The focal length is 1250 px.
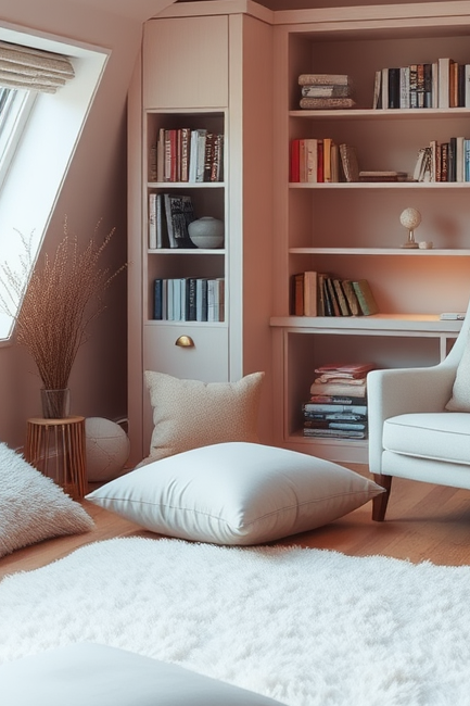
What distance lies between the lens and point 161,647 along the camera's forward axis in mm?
3064

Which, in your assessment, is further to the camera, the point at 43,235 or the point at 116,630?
the point at 43,235

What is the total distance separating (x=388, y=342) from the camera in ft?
19.8

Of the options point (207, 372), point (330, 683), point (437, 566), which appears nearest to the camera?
point (330, 683)

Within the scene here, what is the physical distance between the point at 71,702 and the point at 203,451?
90.7 inches

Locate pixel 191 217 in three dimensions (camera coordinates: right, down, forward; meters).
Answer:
(-0.20, -0.63, 5.82)

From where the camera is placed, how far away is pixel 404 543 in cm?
421

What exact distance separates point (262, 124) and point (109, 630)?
3.06 m

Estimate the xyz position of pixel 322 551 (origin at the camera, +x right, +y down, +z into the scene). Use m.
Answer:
(0.28, 0.63, 3.99)

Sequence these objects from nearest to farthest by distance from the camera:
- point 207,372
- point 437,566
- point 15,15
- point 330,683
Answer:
point 330,683, point 437,566, point 15,15, point 207,372

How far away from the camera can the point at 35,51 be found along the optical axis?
5046mm

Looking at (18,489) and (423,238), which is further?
(423,238)

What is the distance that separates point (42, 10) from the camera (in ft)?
15.7

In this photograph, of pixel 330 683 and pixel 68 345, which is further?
pixel 68 345

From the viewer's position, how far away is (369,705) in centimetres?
263

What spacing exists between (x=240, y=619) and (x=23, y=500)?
4.26ft

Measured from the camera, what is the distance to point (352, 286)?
19.2 feet

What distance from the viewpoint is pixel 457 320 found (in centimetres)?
553

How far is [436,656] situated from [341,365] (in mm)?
3085

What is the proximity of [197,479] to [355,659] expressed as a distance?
1328mm

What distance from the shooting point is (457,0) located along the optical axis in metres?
5.61

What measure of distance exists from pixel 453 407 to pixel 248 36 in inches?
76.8

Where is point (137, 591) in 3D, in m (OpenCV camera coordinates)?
(-0.27, 0.66, 3.56)
